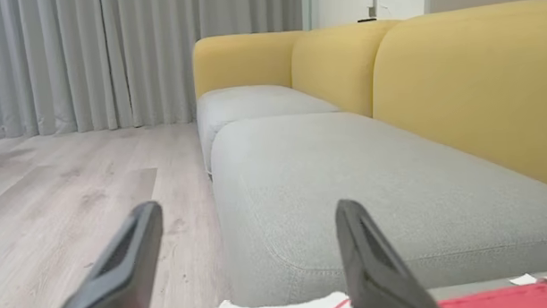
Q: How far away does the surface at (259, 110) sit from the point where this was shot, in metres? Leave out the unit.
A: 1.720
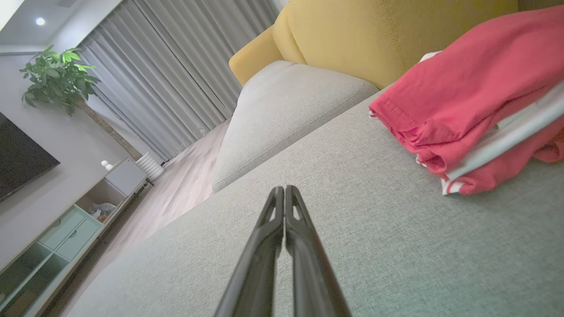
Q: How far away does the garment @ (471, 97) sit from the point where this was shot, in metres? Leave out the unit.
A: 0.167
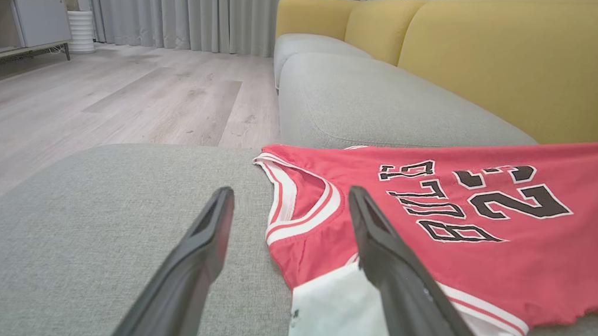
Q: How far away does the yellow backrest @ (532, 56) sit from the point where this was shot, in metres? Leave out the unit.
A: 0.747
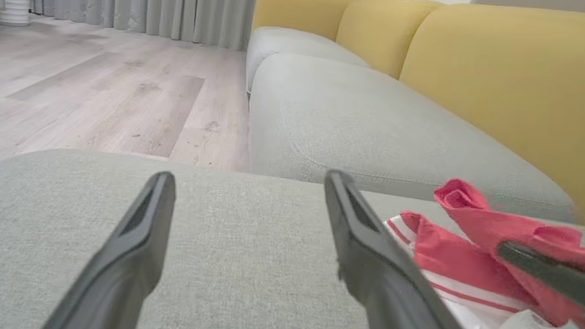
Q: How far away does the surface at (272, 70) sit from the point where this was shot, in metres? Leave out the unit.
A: 1.280
